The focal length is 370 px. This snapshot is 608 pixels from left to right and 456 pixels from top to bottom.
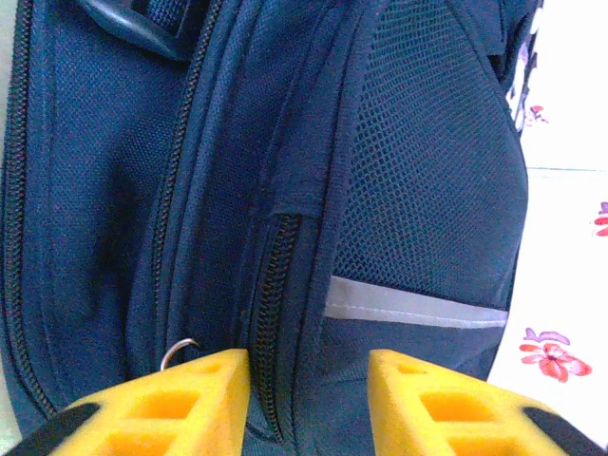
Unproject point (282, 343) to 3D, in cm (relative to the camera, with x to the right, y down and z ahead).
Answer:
(-0.5, 2.8, 9.0)

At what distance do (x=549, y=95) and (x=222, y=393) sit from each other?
25.99 inches

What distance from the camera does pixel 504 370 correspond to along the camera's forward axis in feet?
2.325

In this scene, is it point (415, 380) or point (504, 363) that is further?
point (504, 363)

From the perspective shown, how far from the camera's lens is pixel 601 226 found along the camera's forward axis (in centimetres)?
68.9

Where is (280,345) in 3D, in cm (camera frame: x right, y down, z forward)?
(-0.6, 2.9, 9.1)

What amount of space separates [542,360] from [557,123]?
1.393ft

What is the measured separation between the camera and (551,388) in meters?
0.663

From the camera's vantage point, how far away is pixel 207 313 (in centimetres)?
10.9

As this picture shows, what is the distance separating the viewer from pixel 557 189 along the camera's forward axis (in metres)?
0.745

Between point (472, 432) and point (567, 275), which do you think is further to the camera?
point (567, 275)

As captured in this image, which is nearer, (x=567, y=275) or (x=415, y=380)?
(x=415, y=380)

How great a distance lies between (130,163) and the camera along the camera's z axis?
12.6cm

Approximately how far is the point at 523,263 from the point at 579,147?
236 mm

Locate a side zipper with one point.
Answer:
(271, 304)

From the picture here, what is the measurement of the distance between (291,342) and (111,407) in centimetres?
3.9

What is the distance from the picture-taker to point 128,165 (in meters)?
0.126

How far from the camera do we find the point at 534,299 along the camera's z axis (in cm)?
71.5
